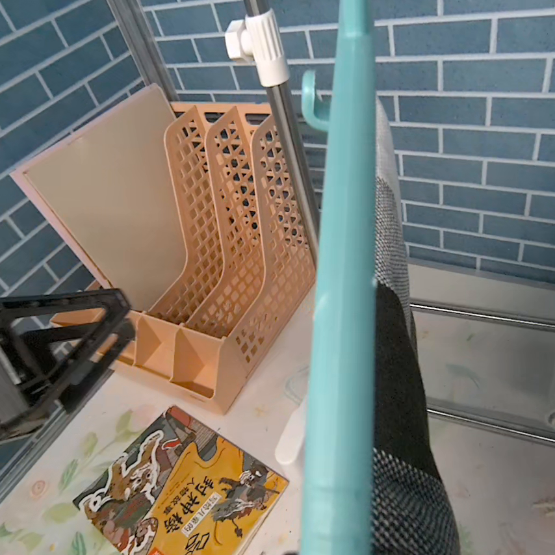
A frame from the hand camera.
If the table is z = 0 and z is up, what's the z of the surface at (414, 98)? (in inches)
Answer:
It's 10.1 inches up.
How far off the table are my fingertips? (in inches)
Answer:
The drop is 16.2 inches.
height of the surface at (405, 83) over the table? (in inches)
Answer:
It's 10.8 inches up.
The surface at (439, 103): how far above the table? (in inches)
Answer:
Its height is 9.9 inches.
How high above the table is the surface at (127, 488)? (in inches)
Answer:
Its height is 0.6 inches.
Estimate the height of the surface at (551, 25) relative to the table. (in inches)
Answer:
Its height is 13.2 inches.
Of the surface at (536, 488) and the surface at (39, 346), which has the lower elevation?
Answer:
The surface at (536, 488) is lower.
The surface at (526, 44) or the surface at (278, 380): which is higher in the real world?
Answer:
The surface at (526, 44) is higher.
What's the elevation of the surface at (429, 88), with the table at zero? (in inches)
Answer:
It's 10.6 inches up.
